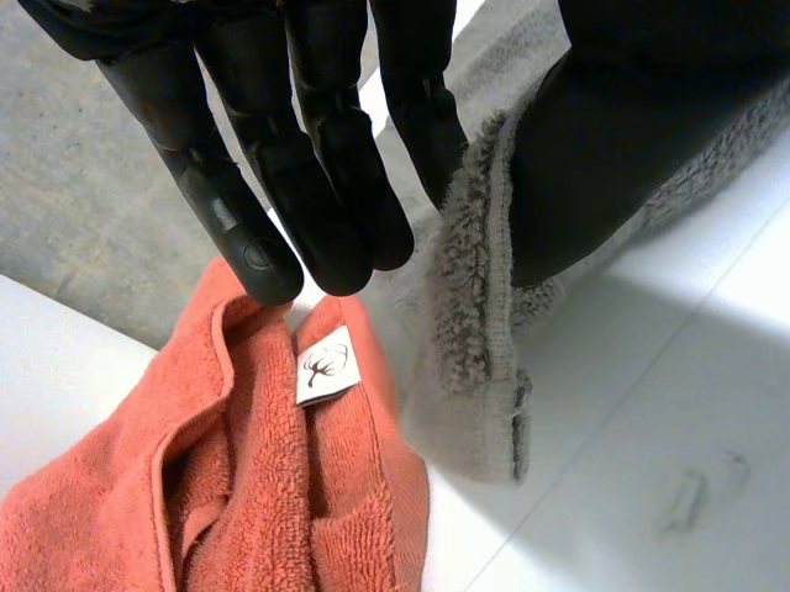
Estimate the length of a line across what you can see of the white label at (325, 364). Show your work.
Actual span ≈ 3.2 cm
Endpoints: (297, 373), (354, 356)
Span in pixels = √((354 - 297)² + (373 - 356)²) = 59 px
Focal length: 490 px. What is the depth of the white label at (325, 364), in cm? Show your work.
Depth = focal length · actual span / span in pixels = 490 · 3.2 / 59 = 26.6 cm
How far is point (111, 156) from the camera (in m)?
0.534
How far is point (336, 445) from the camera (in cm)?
21.7
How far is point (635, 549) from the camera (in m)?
0.115
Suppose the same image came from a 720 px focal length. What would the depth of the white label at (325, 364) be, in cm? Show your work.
Depth = focal length · actual span / span in pixels = 720 · 3.2 / 59 = 39.1 cm
